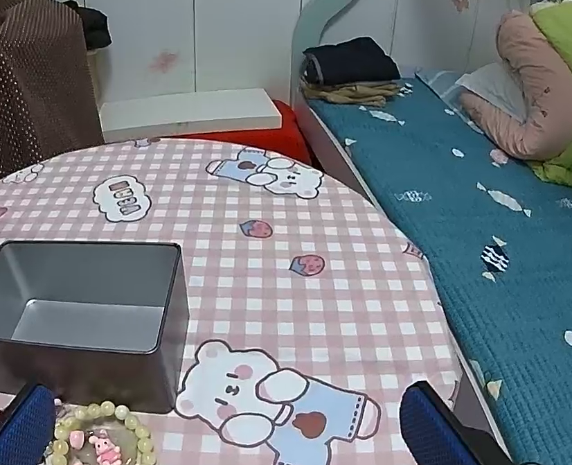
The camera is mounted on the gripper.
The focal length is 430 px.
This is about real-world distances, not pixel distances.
- the point at 307,349 → the point at 370,120 length: 115 cm
- the point at 370,120 range from camera: 133 cm
- camera-to-point at 349,147 distance: 121 cm
- sensor-to-point at 307,349 distance: 30 cm
- distance from the point at 349,147 to the point at 292,299: 93 cm
